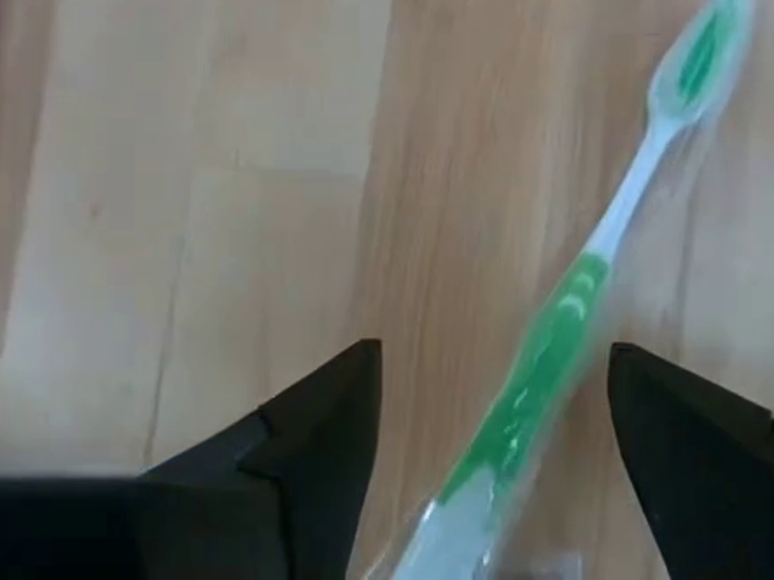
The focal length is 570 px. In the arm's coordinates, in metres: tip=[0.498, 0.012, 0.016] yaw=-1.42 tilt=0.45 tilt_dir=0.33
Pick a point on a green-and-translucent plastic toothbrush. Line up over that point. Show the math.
Green-and-translucent plastic toothbrush: at (548, 346)
Going straight down, the gripper lands at: (497, 354)
Offset right in the picture ≈ 0.011 m
Offset up in the picture ≈ 0.001 m
Picture right, in the arm's axes = (cos(yaw), sin(yaw)) = (cos(-1.42), sin(-1.42)) = (0.150, -0.989)
Picture up, in the arm's axes = (-sin(yaw), cos(yaw)) = (0.989, 0.150)
Move = offset right × picture right + offset up × picture up = 0.011 × (0.150, -0.989) + 0.001 × (0.989, 0.150) = (0.003, -0.011) m
Goal = tip + move = (0.498, 0.012) + (0.003, -0.011) = (0.501, 0.001) m
Length of the move = √(0.003² + (-0.011)²) = 0.011 m
Lined up already (within 0.02 m)? 0.011 < 0.02, so yes
